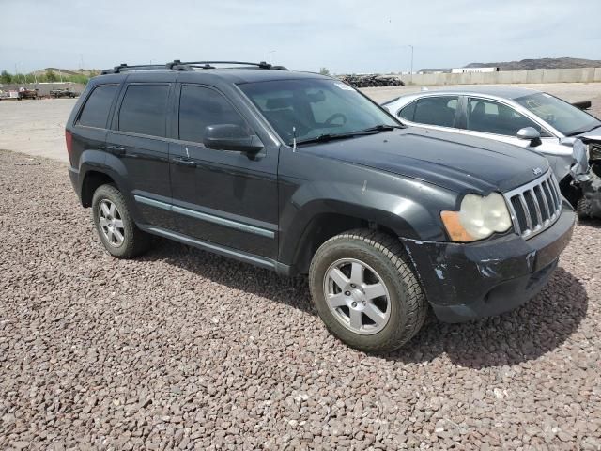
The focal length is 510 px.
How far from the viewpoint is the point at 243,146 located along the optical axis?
3545mm

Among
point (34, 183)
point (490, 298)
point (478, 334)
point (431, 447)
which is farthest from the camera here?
point (34, 183)

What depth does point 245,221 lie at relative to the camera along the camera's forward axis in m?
3.77

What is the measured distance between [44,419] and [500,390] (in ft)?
8.36

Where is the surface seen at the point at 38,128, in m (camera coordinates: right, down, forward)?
(-10.06, -3.74, 19.69)

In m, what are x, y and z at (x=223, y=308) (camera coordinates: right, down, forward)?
(-0.60, 0.65, 4.02)

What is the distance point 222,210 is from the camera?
3.92 metres

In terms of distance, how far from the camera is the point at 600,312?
375 cm

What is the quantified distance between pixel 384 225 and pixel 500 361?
1.16 metres

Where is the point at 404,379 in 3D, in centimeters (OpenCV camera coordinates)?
(62, 92, 307)

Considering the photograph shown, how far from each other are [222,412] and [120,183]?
2.67 metres

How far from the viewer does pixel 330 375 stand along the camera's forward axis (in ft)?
10.3

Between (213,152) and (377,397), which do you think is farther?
(213,152)

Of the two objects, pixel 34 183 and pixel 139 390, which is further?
pixel 34 183

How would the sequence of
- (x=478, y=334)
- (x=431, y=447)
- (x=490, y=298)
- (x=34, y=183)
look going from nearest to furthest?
(x=431, y=447)
(x=490, y=298)
(x=478, y=334)
(x=34, y=183)

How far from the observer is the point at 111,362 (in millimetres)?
3326

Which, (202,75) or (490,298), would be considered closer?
(490,298)

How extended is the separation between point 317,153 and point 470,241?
45.0 inches

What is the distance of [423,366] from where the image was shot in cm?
319

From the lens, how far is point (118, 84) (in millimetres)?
4828

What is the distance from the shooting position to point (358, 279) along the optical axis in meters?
3.21

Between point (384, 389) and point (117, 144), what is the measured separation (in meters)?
3.22

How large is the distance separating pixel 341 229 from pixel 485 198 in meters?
1.00
